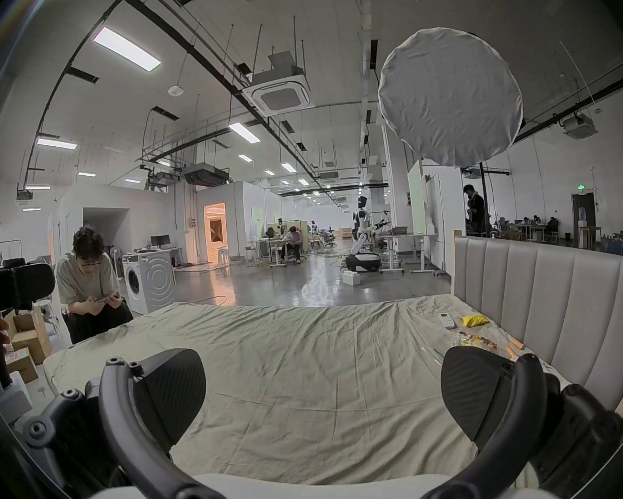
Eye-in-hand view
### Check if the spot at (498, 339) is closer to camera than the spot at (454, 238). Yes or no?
Yes.

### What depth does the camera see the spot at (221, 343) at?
About 80.5 cm.

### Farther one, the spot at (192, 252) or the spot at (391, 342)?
The spot at (192, 252).

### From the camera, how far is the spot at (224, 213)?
About 754.1 cm.

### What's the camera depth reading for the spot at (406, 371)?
About 52.5 cm.

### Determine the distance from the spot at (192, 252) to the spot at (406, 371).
About 831.8 cm.

